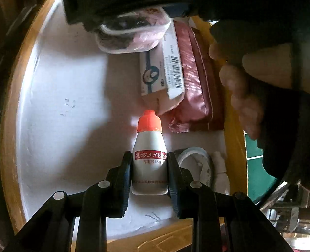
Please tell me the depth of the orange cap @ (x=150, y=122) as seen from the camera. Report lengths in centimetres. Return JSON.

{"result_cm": 12.0}

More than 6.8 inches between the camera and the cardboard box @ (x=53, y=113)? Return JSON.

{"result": false}

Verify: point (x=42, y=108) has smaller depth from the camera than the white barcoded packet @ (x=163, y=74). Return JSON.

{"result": true}

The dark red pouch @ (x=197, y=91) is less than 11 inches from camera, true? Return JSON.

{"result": true}

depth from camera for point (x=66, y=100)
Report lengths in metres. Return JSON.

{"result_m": 0.113}

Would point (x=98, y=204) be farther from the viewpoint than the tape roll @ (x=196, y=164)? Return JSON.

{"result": false}

